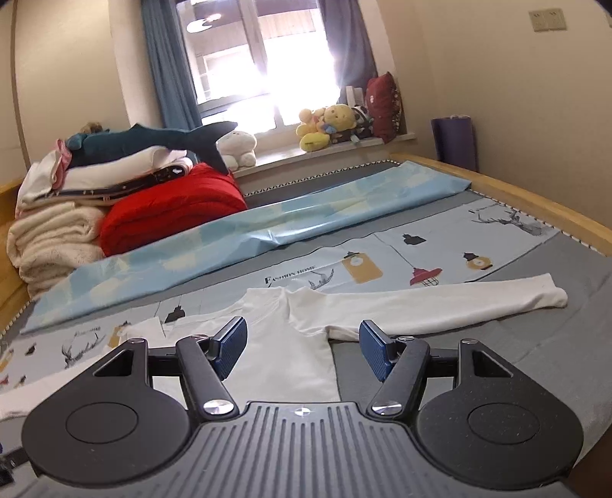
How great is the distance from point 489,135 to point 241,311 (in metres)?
1.339

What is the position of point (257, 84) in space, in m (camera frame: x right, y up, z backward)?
(-0.362, 1.386, -2.000)

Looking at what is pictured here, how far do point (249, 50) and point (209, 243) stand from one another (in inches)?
73.55

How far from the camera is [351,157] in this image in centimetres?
147.4

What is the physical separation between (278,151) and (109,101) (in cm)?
106.9

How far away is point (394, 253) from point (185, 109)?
1.810m

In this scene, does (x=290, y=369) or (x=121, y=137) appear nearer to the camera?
(x=290, y=369)

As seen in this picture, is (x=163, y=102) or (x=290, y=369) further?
(x=163, y=102)

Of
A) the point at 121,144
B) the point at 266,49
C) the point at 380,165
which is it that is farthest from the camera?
the point at 266,49

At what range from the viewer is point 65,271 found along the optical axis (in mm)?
879

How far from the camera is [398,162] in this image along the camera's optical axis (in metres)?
1.409

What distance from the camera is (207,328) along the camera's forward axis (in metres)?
0.569

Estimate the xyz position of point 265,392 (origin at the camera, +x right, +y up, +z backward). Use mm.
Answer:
(-54, -198, -393)

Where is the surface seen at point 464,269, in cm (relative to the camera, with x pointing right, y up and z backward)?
(33.8, -2.4, -53.8)

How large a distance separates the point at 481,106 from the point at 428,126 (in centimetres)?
38.0

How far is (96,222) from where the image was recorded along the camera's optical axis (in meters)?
0.916

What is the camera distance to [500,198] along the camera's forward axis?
75.0cm

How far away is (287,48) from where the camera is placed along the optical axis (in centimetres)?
185.9

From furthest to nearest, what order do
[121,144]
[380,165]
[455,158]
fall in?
[380,165] > [455,158] > [121,144]

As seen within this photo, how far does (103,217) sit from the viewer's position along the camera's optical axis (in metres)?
0.944

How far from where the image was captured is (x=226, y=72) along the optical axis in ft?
6.337

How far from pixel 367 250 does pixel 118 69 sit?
155.0cm

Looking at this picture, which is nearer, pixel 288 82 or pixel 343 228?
pixel 343 228
